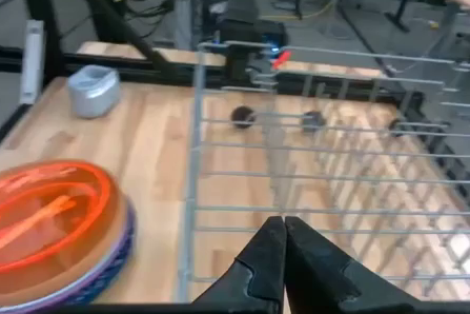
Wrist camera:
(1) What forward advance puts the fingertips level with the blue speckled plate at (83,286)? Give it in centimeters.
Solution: ~16.7 cm
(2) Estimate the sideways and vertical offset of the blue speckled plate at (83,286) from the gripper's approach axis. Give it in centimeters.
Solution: 17.7 cm left / 15.6 cm down
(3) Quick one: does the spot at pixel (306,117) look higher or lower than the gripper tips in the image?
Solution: higher
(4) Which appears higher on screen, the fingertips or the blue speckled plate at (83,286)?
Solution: the fingertips
